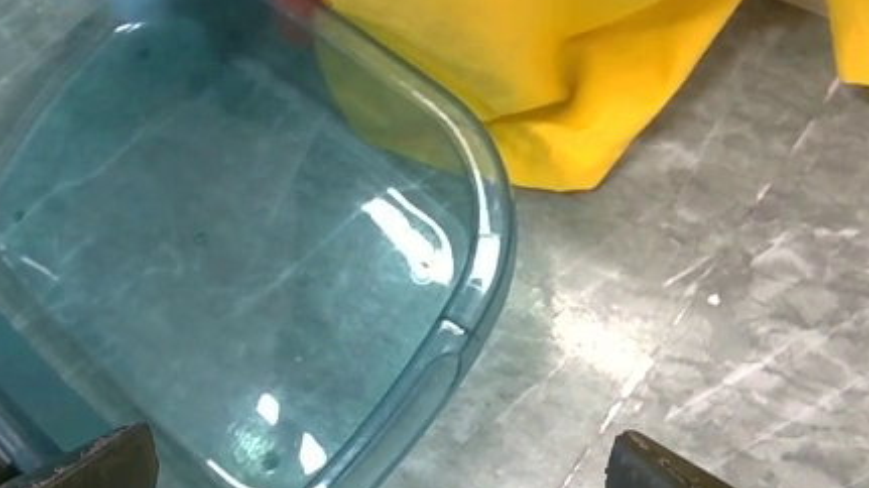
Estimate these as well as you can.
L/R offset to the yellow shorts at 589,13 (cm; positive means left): -8.7
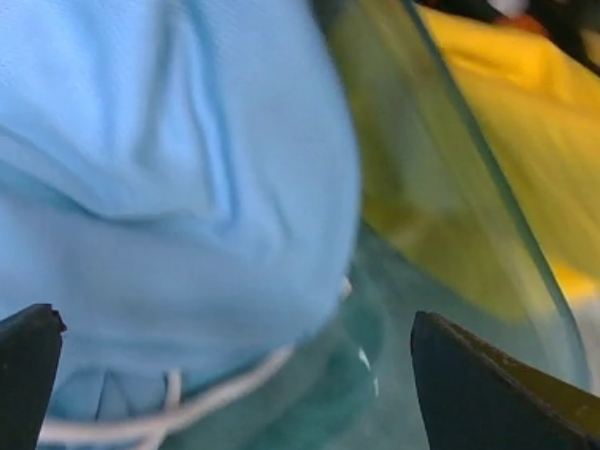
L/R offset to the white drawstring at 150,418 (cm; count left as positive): +3.2
